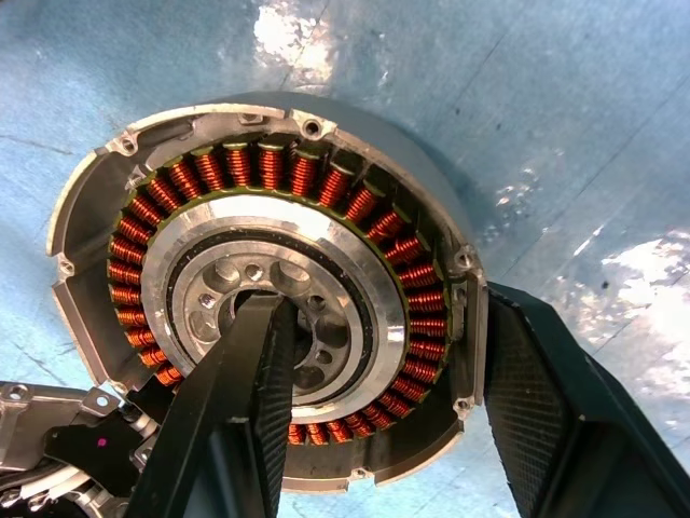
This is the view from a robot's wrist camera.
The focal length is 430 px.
Input: Could you estimate how far the motor housing @ (270, 290) is from the camera? Answer in centimeters. Answer in JSON.
Output: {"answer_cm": 9.4}
Input: How far is the surface at (199, 159) from where the picture was taken? Answer in centimeters. Answer in JSON.
Output: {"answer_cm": 8.4}
Input: Straight-line distance, the motor housing @ (270, 290) to the surface at (205, 420)? Answer in centimeters. Answer in JSON.
Output: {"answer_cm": 3.7}
Input: Which is closest to the camera between the surface at (205, 420) and the surface at (335, 77)? Answer in JSON.
Output: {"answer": "surface at (205, 420)"}
Input: Report the depth value at the surface at (96, 96). Answer in centimeters. Answer in JSON.
Output: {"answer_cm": 11.9}
